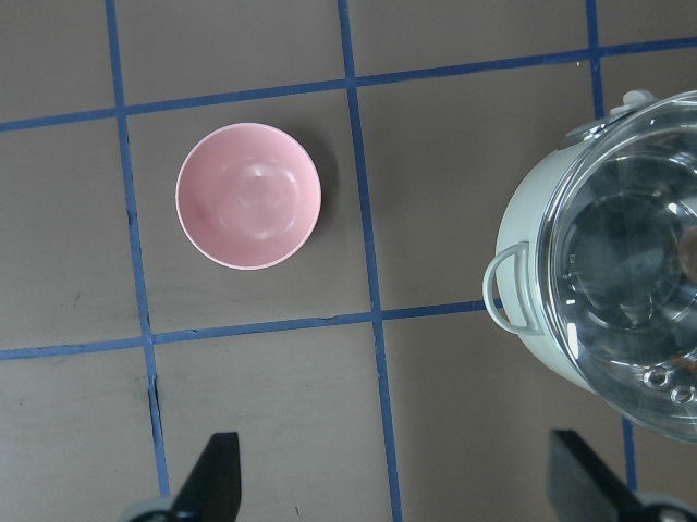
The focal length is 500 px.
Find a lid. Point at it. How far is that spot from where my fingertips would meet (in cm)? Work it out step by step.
Where the fingertips would meet: pixel (390, 443), depth: about 16.0 cm
Lid: pixel (618, 236), depth: about 45.2 cm
Ahead = object depth - fingertip depth = 45.2 - 16.0 = 29.2 cm
Right of the fingertips: about 22.6 cm
Down from the fingertips: about -8.0 cm
Straight-line distance = sqrt(ahead^2 + right^2 + down^2) = sqrt(29.2^2 + 22.6^2 + (-8.0)^2) = 37.8 cm
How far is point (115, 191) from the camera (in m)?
0.520
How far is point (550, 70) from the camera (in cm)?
49.9
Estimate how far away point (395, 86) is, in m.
0.506
